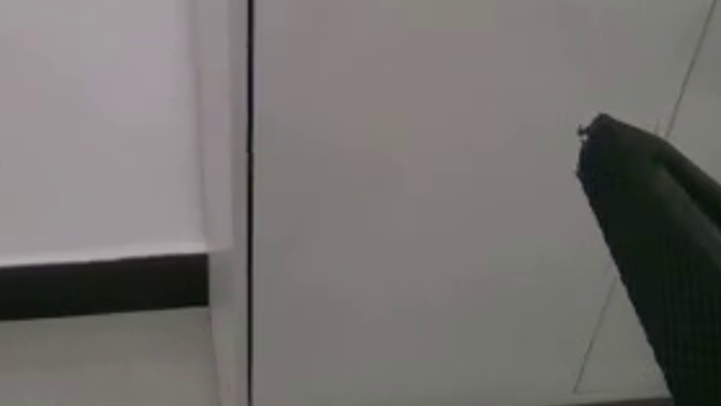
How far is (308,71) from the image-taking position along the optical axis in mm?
431

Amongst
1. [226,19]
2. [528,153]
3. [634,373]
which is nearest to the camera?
[226,19]

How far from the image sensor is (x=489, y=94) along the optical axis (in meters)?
0.471

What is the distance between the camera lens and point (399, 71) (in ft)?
1.464

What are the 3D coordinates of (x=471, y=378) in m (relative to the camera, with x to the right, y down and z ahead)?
(0.075, 0.123, 0.625)

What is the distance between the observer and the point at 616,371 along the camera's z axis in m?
0.667

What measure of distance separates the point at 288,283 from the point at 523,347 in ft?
0.618

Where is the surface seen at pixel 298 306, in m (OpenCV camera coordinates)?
(-0.040, 0.064, 0.533)

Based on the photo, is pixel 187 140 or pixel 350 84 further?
pixel 187 140

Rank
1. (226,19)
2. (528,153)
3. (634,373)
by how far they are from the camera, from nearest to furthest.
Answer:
1. (226,19)
2. (528,153)
3. (634,373)

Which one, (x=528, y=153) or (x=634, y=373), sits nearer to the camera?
(x=528, y=153)

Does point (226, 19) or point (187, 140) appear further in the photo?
point (187, 140)

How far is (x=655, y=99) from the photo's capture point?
0.503 meters

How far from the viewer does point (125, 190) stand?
746mm

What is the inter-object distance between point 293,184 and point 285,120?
4.4cm

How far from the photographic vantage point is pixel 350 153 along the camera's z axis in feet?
1.541

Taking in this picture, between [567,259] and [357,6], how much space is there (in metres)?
0.240

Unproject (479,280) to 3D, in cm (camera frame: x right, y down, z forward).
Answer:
(7.2, 4.8, 56.1)

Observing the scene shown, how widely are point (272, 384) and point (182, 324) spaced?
25.4 cm

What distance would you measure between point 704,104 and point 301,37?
0.236 meters

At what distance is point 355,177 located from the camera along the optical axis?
48.1 centimetres

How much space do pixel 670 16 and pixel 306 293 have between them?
252 mm

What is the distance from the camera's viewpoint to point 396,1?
420 mm
